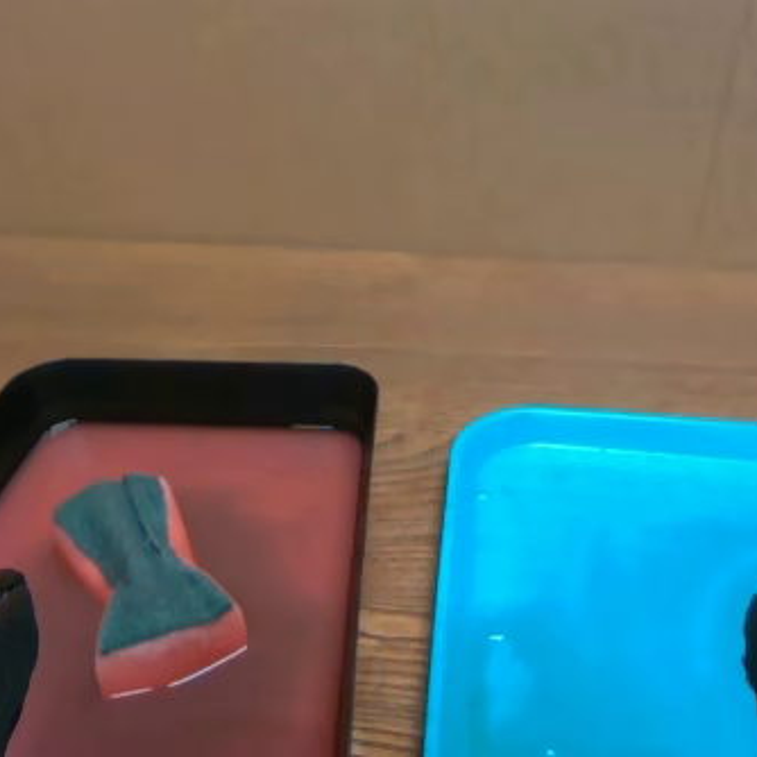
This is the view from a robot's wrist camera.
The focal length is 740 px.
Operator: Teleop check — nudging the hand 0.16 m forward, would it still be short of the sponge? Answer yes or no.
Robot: No
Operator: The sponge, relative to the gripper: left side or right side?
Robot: Left
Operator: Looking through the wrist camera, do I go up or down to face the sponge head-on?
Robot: Down
